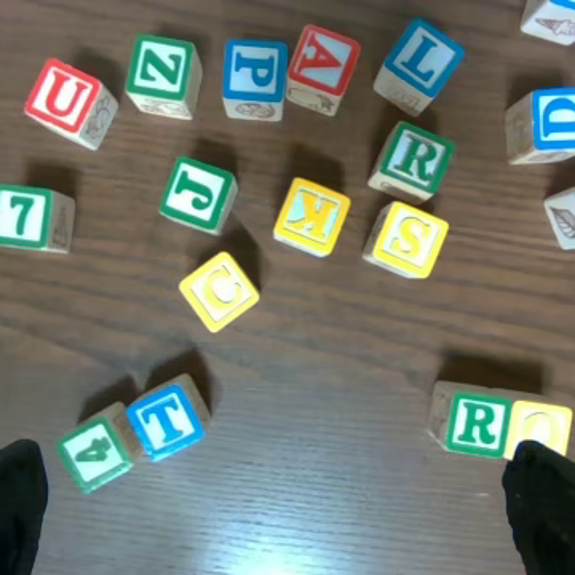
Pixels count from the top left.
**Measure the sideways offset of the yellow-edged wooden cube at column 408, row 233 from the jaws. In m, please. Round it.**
Right by 0.07 m

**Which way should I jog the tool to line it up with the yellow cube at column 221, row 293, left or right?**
Left

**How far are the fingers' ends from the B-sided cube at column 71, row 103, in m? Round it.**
0.22 m

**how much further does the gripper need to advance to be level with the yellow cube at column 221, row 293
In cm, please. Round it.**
16 cm

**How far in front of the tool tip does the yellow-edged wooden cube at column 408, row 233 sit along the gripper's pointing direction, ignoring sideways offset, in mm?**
168 mm

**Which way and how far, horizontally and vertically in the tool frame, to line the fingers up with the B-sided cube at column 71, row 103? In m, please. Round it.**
Left by 0.10 m / up by 0.04 m

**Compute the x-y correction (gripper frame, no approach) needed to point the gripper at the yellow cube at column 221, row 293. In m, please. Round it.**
Left by 0.02 m / down by 0.04 m

